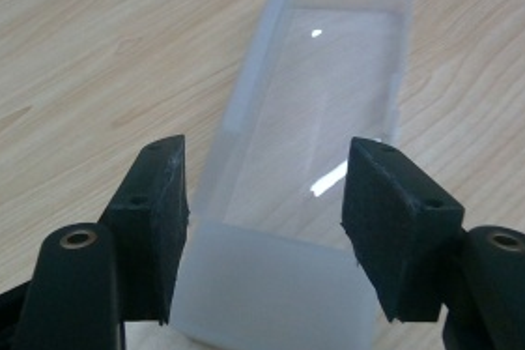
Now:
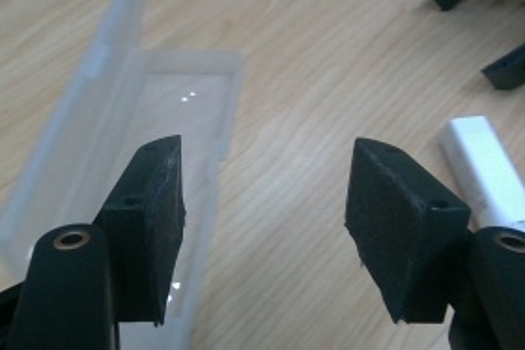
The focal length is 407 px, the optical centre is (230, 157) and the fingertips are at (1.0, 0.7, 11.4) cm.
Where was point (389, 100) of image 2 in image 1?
out of view
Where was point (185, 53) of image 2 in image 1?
out of view
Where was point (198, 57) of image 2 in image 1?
out of view
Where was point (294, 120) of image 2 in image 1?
[474, 64]
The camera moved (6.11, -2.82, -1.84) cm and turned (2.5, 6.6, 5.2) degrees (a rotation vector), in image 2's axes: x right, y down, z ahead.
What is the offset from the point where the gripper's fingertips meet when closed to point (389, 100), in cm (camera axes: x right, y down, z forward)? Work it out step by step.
Match in image 1: out of view, so can't triangulate
Estimated depth ≈ 25.2 cm
Right of the camera = (x - centre x) · depth / focal length = (389 - 230) · 25.2 / 407 = 9.8 cm
Down from the camera = (y - centre y) · depth / focal length = (100 - 157) · 25.2 / 407 = -3.5 cm
From the fingertips = (right, down, depth) - fingertips = (9.8, -3.5, 25.2) - (1.0, 0.7, 11.4) = (8.8, -4.2, 13.8) cm
Would the fingertips close on that exact spot? no
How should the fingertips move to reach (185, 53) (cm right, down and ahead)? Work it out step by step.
Match in image 1: out of view, so can't triangulate
Estimated depth ≈ 28.0 cm
Right of the camera = (x - centre x) · depth / focal length = (185 - 230) · 28.0 / 407 = -3.1 cm
Down from the camera = (y - centre y) · depth / focal length = (53 - 157) · 28.0 / 407 = -7.2 cm
From the fingertips = (right, down, depth) - fingertips = (-3.1, -7.2, 28.0) - (1.0, 0.7, 11.4) = (-4.1, -7.9, 16.6) cm
Would the fingertips close on that exact spot? no
